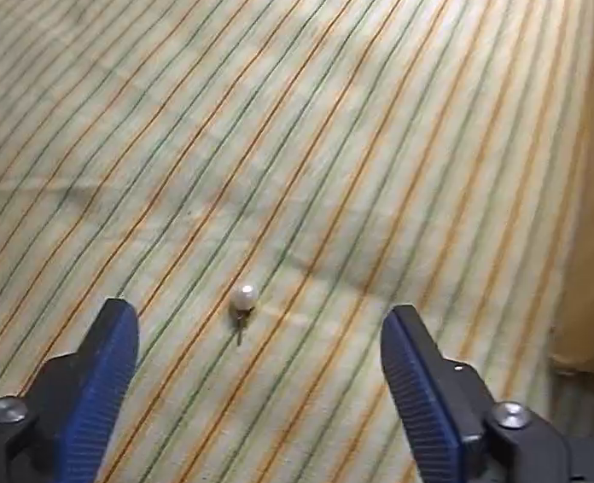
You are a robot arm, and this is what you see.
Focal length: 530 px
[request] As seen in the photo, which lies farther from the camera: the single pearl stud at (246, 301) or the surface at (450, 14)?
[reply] surface at (450, 14)
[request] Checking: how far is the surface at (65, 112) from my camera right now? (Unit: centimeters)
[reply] 18.1
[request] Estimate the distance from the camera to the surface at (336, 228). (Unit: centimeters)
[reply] 16.9
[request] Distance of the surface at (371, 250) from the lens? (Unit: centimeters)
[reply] 16.7
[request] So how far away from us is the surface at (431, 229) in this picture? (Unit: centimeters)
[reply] 17.0
